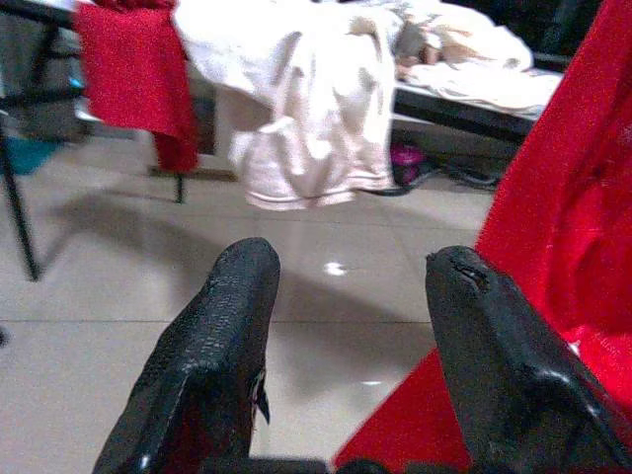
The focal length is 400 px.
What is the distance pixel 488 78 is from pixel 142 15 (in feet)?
1.532

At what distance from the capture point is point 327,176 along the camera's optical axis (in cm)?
47.8

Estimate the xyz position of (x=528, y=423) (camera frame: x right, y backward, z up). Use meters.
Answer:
(0.032, -0.060, -0.027)

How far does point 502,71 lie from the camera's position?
1.664 ft

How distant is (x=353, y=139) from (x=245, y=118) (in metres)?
0.131

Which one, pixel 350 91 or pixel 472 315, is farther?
pixel 350 91

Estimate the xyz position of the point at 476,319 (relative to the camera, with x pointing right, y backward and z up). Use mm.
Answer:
(29, -71, -14)

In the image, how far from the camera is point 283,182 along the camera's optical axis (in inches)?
18.09

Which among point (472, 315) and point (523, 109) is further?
point (523, 109)

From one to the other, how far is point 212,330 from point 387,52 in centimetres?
45.8

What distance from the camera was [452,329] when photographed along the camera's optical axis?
82 millimetres

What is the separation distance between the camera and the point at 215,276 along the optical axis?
7.7 centimetres

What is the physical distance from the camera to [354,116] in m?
0.455

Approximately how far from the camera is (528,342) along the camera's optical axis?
0.062 meters

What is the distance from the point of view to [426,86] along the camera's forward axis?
1.519 feet

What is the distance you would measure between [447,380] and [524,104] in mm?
439

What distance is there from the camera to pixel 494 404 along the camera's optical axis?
0.065 m

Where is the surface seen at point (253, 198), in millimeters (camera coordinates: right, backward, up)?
(-75, -462, 51)

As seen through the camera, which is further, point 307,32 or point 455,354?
point 307,32

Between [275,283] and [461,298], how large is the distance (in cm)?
4.1

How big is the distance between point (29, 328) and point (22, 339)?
31mm
